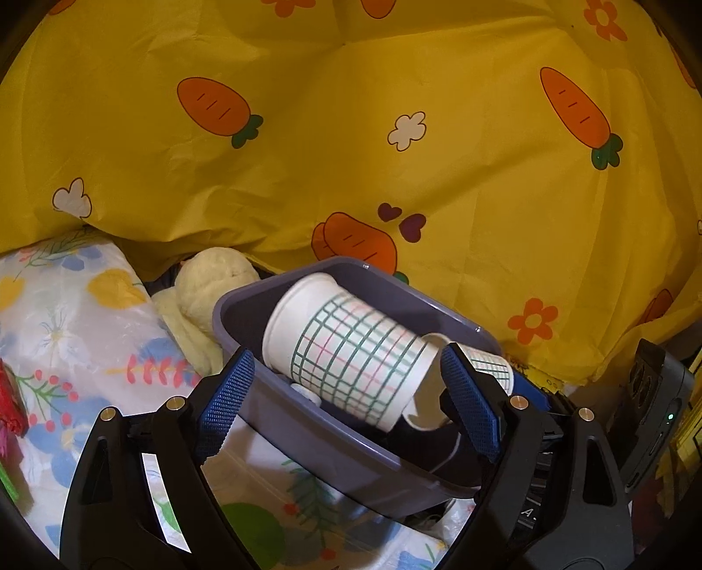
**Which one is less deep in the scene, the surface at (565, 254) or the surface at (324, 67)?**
surface at (565, 254)

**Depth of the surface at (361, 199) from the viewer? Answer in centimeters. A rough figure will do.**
40

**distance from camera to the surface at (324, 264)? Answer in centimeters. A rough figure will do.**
30

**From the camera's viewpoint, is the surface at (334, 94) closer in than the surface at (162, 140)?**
nope

